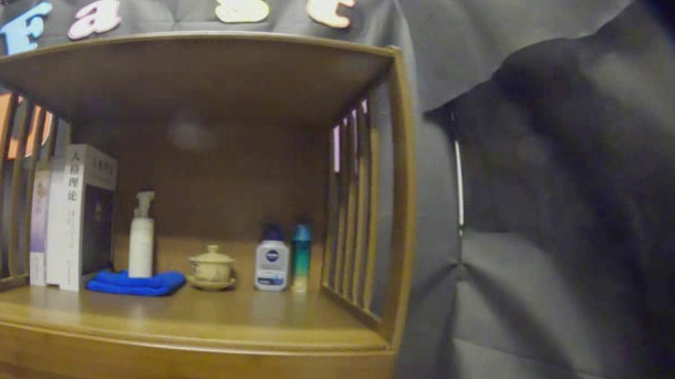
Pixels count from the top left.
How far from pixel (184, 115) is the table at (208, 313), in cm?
approximately 44.8 centimetres

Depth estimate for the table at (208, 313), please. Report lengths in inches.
approximately 17.0 inches

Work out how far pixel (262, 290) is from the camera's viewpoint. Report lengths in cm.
approximately 67.9 centimetres

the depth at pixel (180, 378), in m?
approximately 0.282 metres

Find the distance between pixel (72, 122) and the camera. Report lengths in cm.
approximately 60.2 centimetres

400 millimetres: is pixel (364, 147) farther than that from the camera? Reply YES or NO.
YES

